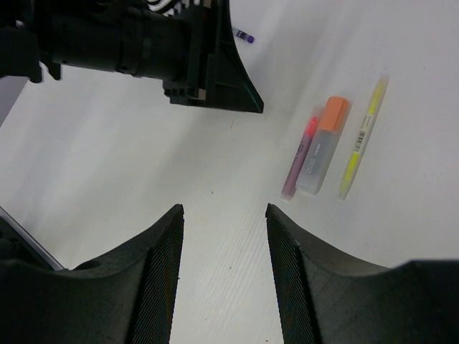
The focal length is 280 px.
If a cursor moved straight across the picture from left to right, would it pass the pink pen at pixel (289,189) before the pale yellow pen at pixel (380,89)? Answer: Yes
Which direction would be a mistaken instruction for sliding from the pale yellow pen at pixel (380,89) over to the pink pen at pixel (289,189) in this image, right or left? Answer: Right
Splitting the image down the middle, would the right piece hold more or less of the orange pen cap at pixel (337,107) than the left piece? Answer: More
